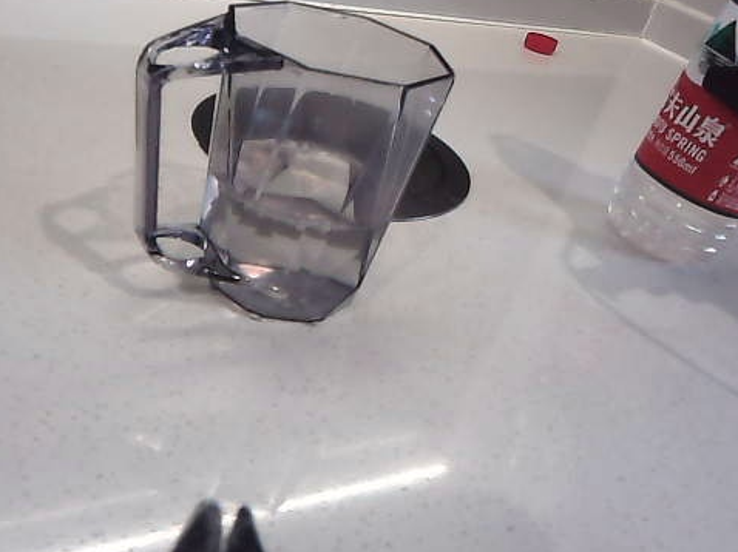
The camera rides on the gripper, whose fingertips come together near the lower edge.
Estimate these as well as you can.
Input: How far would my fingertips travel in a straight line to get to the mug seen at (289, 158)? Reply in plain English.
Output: Measured from the fingertips, the mug seen at (289, 158) is 6.2 in away.
